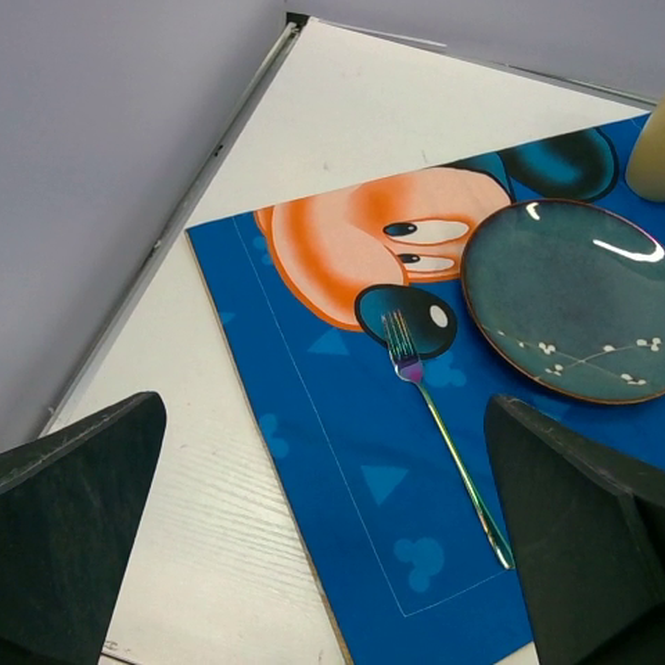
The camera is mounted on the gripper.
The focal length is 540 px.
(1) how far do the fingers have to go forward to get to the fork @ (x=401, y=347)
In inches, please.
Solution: about 7.9 inches
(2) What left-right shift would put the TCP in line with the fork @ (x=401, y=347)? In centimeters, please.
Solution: right 5.1 centimeters
